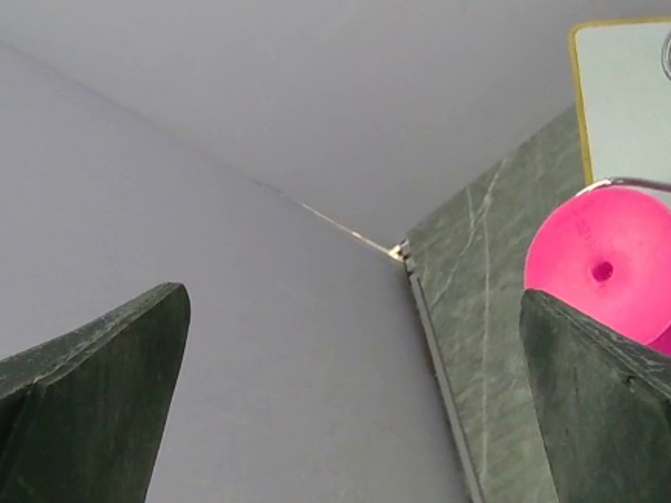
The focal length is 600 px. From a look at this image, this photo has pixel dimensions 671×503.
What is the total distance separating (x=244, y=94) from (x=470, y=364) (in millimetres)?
401

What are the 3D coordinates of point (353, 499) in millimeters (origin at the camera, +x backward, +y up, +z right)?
(-549, -222, 17)

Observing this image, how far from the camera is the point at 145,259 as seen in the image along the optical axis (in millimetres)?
539

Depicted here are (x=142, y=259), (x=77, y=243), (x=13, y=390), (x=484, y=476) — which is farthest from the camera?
(x=484, y=476)

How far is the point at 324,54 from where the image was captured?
64.0 centimetres

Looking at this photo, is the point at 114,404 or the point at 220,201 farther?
the point at 220,201

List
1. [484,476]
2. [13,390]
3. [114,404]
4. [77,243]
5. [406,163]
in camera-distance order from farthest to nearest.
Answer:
[406,163], [484,476], [77,243], [114,404], [13,390]

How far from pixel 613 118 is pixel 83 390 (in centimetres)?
54.6

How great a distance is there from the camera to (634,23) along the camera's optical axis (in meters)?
0.583

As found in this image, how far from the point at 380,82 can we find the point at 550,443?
1.963 feet

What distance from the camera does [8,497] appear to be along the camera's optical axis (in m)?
0.078

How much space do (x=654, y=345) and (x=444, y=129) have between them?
536 millimetres

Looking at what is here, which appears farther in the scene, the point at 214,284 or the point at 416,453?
the point at 416,453

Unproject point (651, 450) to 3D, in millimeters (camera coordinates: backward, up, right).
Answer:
(-81, -27, 43)

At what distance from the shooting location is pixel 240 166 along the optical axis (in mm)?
738

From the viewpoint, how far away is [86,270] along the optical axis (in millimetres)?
488

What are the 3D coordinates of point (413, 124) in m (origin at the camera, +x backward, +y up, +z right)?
(-0.729, 0.156, 0.096)

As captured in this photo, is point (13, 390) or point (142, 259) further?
point (142, 259)

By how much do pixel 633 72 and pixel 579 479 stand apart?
0.550 metres

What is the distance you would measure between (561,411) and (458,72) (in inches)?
24.43

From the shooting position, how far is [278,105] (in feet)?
2.227

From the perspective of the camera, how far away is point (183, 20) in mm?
587

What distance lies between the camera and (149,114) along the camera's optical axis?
2.166 feet
